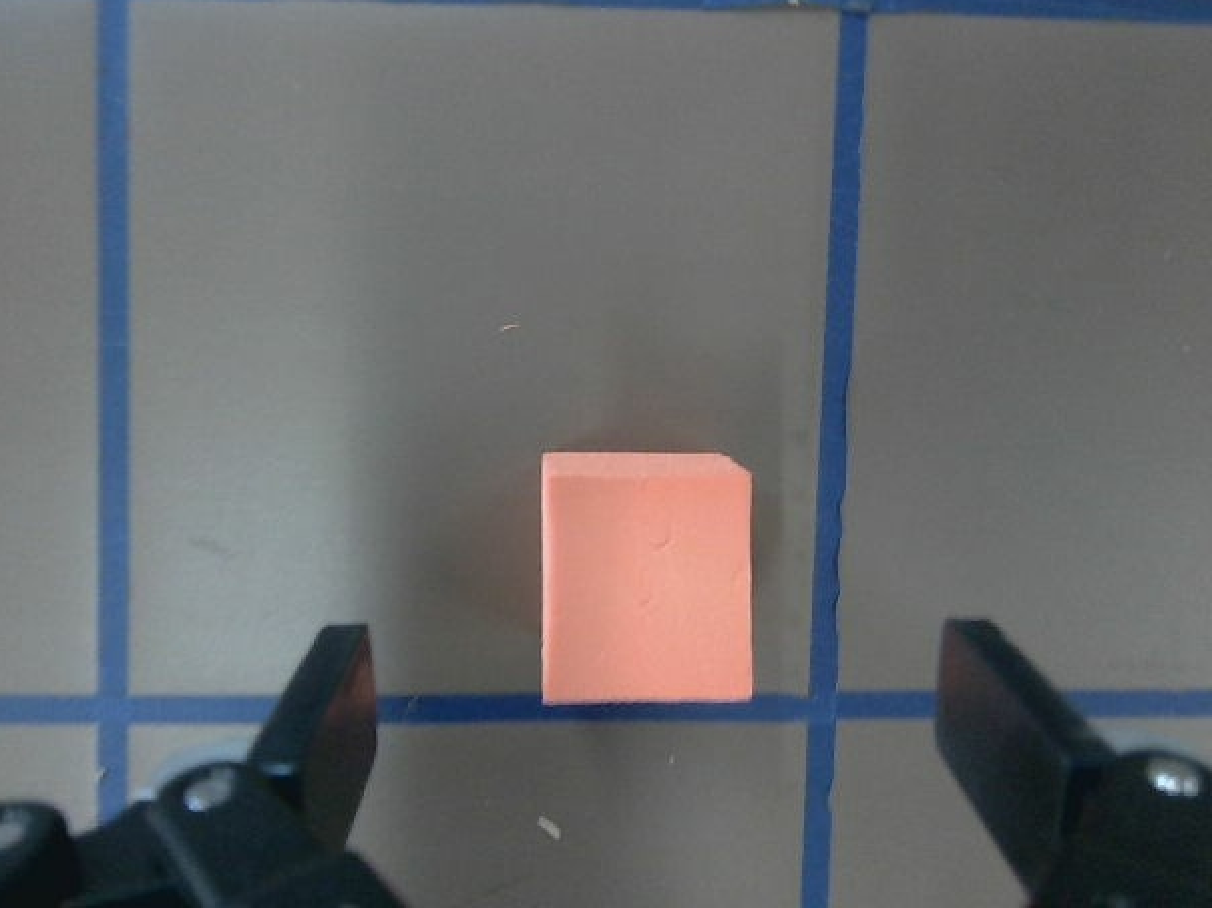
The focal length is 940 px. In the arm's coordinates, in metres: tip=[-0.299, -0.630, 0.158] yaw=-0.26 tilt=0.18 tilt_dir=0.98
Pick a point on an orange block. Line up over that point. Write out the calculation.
Orange block: pixel (646, 531)
Spot straight below the gripper: (614, 547)
Error right in the picture ≈ 0.009 m
Error up in the picture ≈ 0.005 m
Picture right, in the arm's axes = (cos(yaw), sin(yaw)) = (cos(-0.26), sin(-0.26)) = (0.966, -0.257)
Picture up, in the arm's axes = (-sin(yaw), cos(yaw)) = (0.257, 0.966)
Move = error right × picture right + error up × picture up = 0.009 × (0.966, -0.257) + 0.005 × (0.257, 0.966) = (0.010, 0.003) m
New position = tip + move = (-0.299, -0.630) + (0.010, 0.003) = (-0.289, -0.627) m
Distance to move = √(0.010² + 0.003²) = 0.010 m
Already lined up (within 0.02 m)? 0.010 < 0.02, so yes
